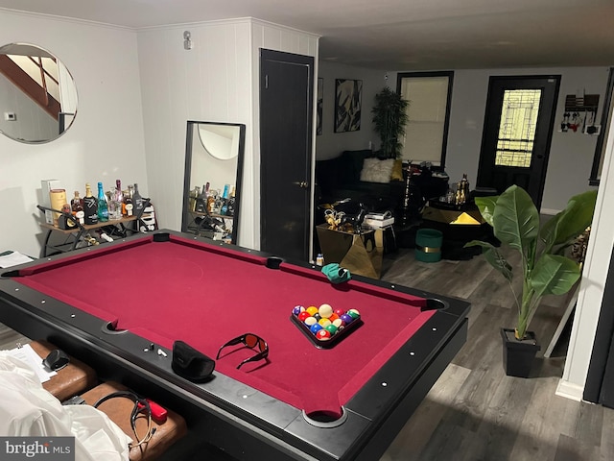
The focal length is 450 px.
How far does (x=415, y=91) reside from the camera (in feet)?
27.1

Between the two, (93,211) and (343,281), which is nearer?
(343,281)

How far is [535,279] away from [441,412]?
3.14ft

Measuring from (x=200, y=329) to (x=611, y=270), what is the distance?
216 centimetres

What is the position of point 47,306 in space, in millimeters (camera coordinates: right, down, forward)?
(-1078, 317, 1859)

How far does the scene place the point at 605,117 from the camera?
6719mm

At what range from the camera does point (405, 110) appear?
8312 millimetres

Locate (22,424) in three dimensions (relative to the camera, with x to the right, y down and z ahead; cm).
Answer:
(-71, 48, 111)

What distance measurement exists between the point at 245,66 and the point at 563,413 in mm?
3238

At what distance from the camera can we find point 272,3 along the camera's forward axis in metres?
2.94

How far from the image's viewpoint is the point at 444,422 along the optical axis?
2.45m

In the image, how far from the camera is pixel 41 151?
3.72 metres

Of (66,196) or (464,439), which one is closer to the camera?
(464,439)

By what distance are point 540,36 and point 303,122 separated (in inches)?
90.2

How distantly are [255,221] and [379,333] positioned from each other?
7.62ft

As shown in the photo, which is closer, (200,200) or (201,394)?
(201,394)

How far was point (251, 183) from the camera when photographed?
383 cm

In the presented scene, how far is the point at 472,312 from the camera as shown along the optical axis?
12.4 ft

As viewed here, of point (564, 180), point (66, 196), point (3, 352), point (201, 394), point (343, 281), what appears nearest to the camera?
point (201, 394)

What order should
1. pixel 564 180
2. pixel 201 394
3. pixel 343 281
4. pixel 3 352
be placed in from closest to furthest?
pixel 201 394
pixel 3 352
pixel 343 281
pixel 564 180

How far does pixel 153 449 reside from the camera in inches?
57.4

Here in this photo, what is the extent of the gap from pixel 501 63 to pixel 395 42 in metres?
2.83

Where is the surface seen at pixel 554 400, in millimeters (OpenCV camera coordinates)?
(1462, 1008, 2648)
